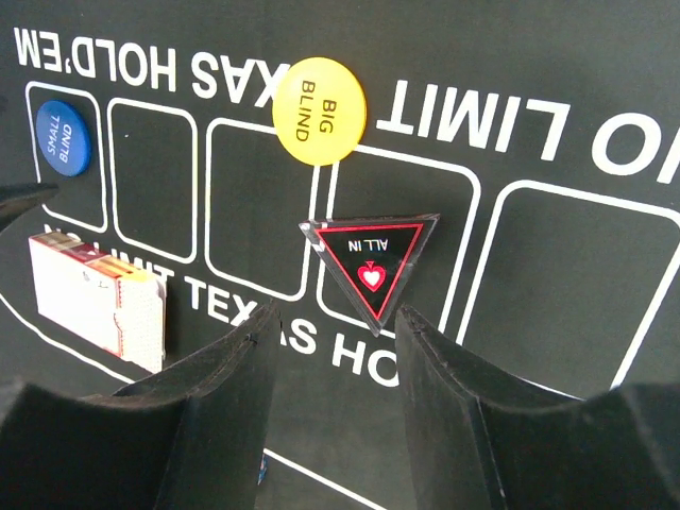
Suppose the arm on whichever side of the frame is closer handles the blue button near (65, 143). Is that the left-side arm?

yes

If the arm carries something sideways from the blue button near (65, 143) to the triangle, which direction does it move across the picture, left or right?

right

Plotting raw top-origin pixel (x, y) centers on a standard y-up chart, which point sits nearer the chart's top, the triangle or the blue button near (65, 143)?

the triangle

